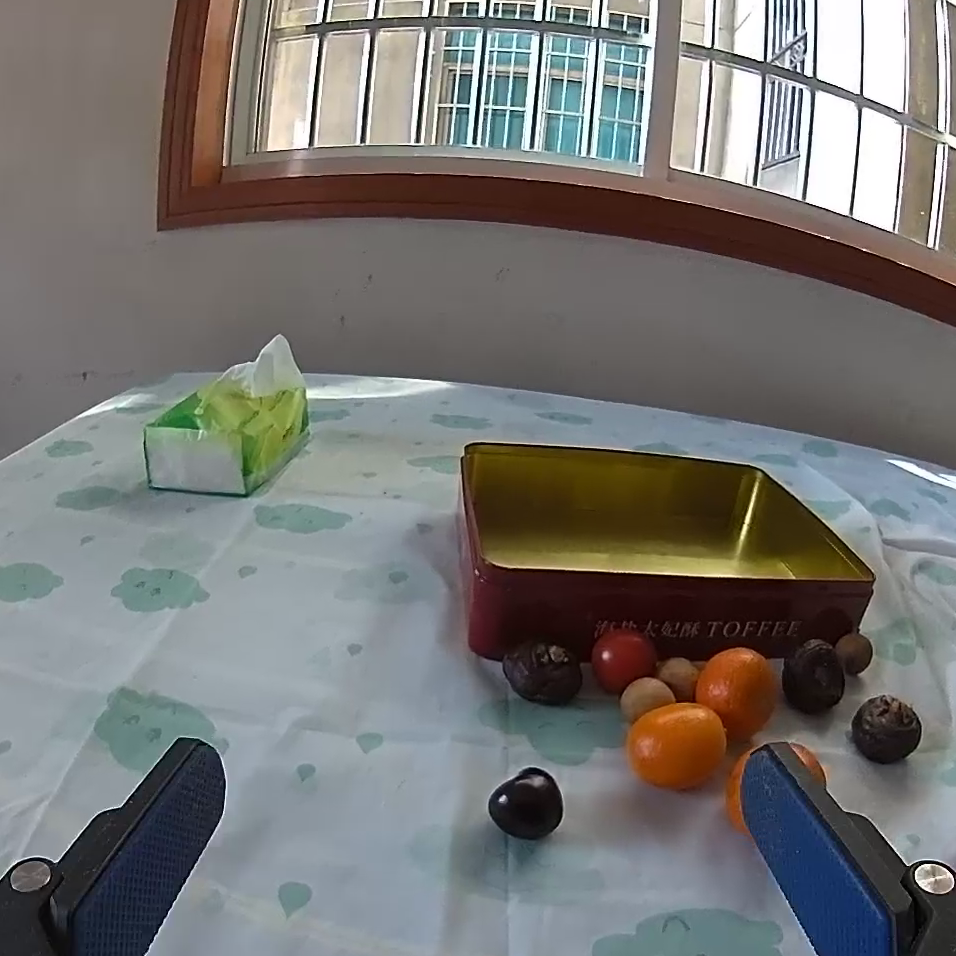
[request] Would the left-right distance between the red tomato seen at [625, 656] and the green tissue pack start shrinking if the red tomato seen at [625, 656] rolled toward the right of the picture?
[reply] No.
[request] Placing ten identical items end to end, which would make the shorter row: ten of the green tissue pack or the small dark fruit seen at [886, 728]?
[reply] The small dark fruit.
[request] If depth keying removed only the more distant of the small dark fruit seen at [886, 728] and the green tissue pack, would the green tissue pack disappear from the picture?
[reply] Yes.
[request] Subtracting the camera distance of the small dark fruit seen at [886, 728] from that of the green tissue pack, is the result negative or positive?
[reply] Positive.
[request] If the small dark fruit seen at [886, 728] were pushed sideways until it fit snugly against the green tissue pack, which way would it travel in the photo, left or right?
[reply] Left.
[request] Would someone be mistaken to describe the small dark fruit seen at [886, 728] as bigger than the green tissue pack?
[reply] Yes.
